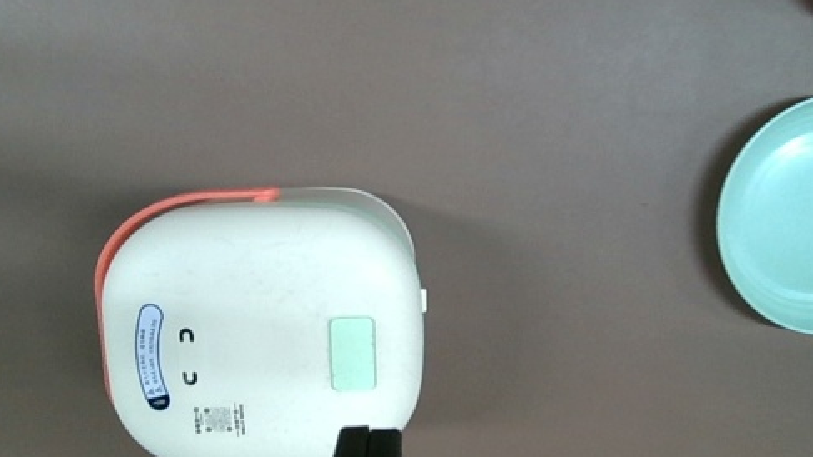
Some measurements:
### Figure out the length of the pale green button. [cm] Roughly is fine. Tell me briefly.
The longest visible dimension of the pale green button is 4 cm.

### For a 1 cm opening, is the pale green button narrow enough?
no

